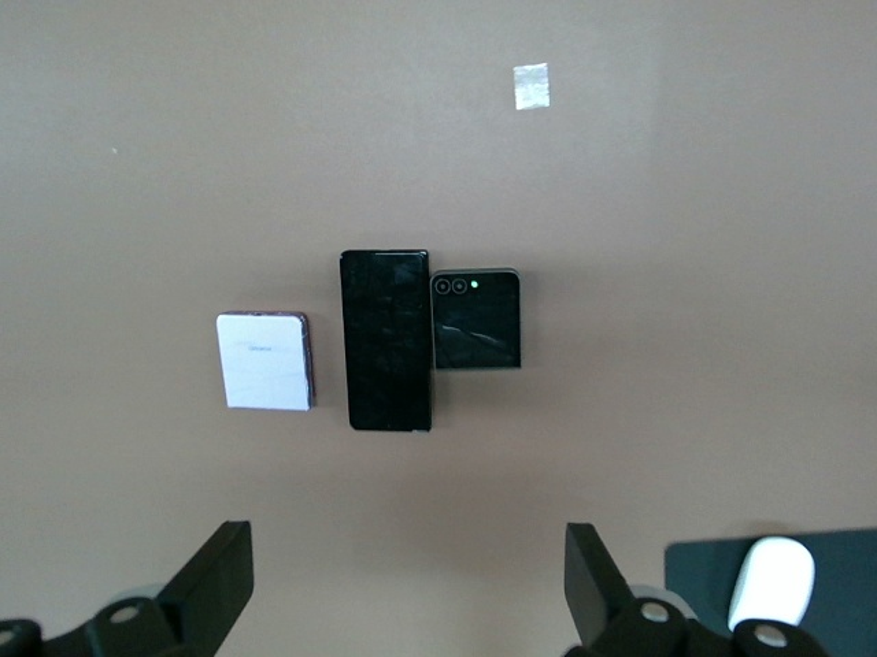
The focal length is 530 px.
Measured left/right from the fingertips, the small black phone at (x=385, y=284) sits 4 centimeters left.
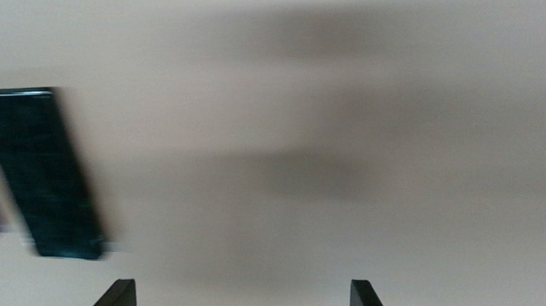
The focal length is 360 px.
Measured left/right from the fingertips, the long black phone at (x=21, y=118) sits 17 centimeters left.
